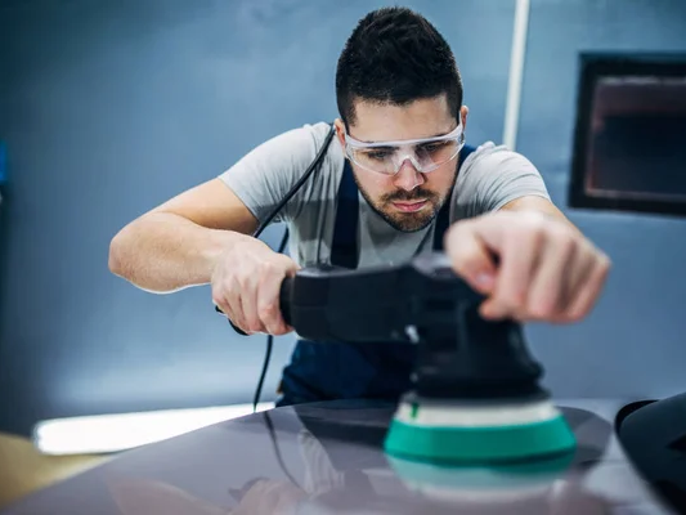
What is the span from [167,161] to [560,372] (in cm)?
170

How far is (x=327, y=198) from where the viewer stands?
1534 millimetres

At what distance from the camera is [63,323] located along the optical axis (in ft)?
8.37

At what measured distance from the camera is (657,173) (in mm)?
2530

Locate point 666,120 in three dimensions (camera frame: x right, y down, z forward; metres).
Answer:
(1.23, -0.52, 2.51)

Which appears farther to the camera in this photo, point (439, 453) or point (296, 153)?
point (296, 153)

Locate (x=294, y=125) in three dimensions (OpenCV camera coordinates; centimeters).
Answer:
(-18, -49, 246)

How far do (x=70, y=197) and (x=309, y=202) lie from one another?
54.7 inches

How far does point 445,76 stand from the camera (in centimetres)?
137

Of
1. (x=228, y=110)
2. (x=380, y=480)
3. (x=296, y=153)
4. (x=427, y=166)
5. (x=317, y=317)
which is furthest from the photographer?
(x=228, y=110)

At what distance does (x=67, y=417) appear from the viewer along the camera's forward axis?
97.6 inches

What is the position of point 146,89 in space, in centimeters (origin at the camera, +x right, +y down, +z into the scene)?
(-73, -63, 249)

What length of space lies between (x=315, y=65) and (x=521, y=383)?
2045 millimetres

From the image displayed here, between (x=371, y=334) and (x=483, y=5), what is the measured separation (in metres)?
2.04

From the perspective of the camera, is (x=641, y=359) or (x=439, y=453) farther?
(x=641, y=359)

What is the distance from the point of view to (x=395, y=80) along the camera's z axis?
133 cm

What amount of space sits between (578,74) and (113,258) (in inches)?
74.5

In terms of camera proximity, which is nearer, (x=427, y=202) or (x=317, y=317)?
(x=317, y=317)

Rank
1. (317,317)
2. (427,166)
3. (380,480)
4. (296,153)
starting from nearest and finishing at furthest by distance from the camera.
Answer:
(380,480) → (317,317) → (427,166) → (296,153)

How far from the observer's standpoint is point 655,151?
8.29ft

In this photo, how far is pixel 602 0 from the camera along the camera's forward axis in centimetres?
246

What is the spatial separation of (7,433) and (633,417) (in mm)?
2406

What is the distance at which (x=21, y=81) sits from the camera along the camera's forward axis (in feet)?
8.24
